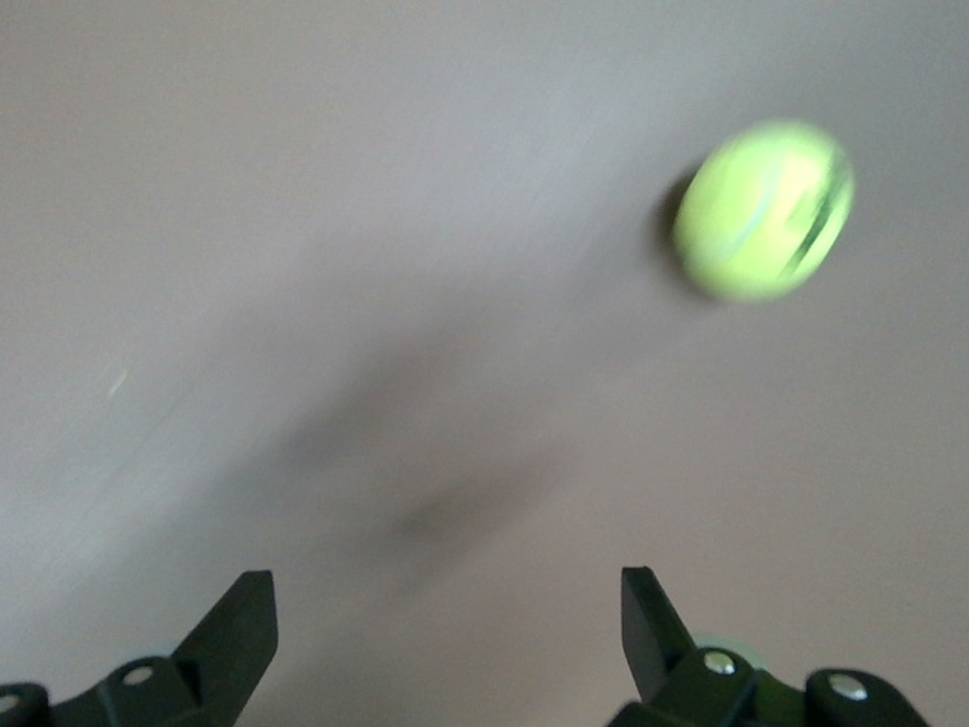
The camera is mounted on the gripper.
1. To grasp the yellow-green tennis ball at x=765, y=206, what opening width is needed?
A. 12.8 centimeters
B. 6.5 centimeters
B
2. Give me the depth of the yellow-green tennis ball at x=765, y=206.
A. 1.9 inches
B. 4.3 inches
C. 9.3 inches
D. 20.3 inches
C
